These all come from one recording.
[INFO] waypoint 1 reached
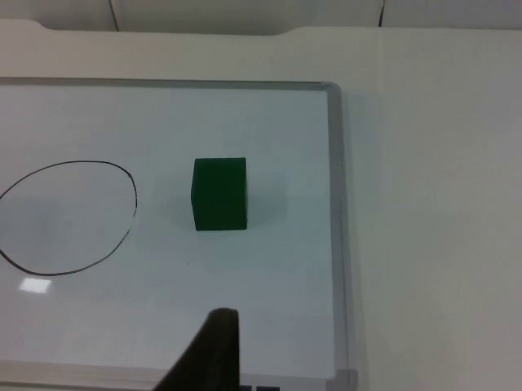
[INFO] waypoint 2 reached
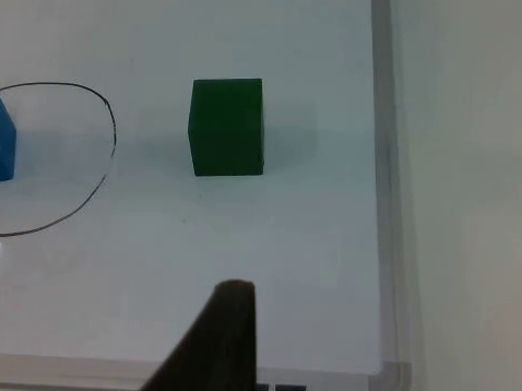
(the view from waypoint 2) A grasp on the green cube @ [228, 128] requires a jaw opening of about five centimetres.
